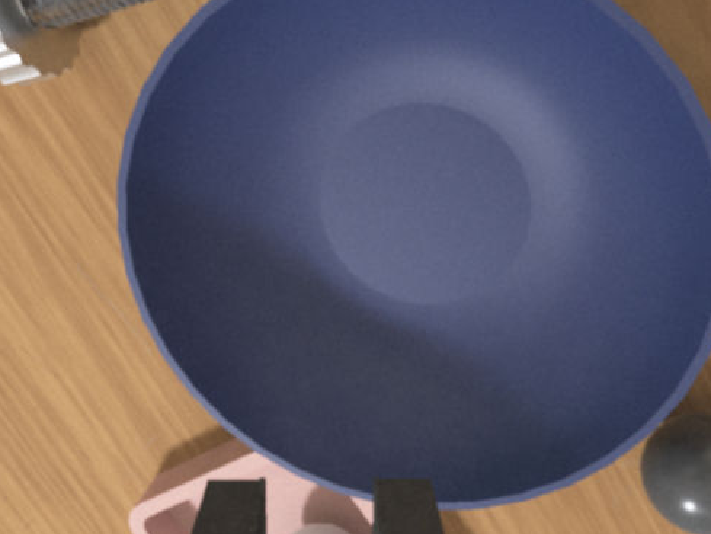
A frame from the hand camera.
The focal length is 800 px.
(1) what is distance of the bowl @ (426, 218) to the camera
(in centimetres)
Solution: 27.0 centimetres
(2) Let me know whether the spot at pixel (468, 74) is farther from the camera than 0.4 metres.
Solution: no
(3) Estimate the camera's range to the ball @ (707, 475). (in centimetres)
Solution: 24.8 centimetres
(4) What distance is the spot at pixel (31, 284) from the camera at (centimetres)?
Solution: 32.5 centimetres
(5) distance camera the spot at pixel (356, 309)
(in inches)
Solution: 11.4 inches
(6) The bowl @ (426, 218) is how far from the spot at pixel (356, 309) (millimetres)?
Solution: 43 millimetres
